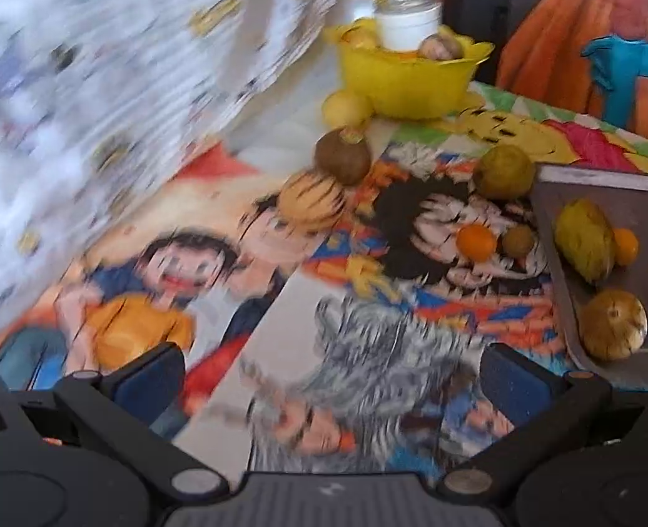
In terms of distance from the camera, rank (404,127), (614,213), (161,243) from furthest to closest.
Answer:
(404,127), (614,213), (161,243)

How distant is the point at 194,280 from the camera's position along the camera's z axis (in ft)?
1.097

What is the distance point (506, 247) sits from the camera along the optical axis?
36.7cm

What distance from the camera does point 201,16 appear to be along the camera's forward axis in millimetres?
295

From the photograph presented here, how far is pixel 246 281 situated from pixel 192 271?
0.142 ft

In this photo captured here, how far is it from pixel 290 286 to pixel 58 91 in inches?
7.80

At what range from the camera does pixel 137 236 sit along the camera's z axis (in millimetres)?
358

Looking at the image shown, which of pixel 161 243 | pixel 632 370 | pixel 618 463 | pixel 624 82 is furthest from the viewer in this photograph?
pixel 624 82

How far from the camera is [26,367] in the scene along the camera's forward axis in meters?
0.247

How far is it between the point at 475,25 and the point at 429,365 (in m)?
0.779

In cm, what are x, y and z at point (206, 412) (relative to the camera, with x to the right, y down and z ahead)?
(-6.6, 8.4, 24.6)

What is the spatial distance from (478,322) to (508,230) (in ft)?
0.425

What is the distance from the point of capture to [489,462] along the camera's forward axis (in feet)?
0.213

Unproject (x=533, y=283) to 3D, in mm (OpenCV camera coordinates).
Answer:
(168, 18, 348)

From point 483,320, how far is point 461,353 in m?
0.040

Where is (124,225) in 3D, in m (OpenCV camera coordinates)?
(-0.165, -0.029, 0.357)

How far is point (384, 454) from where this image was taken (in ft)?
0.759

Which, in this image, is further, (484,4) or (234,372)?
(484,4)

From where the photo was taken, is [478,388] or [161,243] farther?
[161,243]

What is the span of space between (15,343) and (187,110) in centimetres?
21.4

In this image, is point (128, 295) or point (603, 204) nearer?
point (128, 295)

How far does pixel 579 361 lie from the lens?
0.889 feet

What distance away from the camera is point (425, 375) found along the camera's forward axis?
10.83 inches
